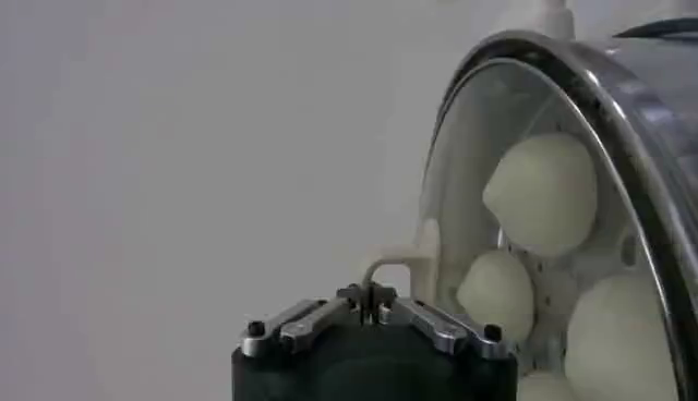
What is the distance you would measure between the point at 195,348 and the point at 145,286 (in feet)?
0.396

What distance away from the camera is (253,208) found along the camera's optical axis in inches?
20.75

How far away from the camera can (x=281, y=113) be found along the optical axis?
0.515 metres

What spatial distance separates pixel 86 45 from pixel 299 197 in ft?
1.204

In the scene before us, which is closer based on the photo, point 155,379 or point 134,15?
point 134,15

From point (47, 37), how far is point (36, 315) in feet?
1.317

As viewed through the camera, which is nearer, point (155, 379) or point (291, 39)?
point (291, 39)

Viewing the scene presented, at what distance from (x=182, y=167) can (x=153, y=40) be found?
183 millimetres

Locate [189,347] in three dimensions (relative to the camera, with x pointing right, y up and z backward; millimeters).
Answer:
(-240, -223, -546)

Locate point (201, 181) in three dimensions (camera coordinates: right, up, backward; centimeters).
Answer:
(-21.2, 2.9, -52.4)

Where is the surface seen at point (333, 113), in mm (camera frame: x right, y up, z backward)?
(-19, 124, -513)

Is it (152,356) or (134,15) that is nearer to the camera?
(134,15)

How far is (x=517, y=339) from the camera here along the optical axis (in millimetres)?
273

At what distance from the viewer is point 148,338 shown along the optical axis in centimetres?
54.2

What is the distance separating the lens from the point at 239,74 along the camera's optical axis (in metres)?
0.513

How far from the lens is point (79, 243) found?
0.525 meters

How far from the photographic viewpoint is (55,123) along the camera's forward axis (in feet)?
1.672

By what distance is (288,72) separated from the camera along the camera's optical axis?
0.511m

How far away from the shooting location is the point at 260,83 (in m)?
0.513

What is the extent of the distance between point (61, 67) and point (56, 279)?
0.307m

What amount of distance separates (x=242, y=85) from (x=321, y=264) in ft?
0.931
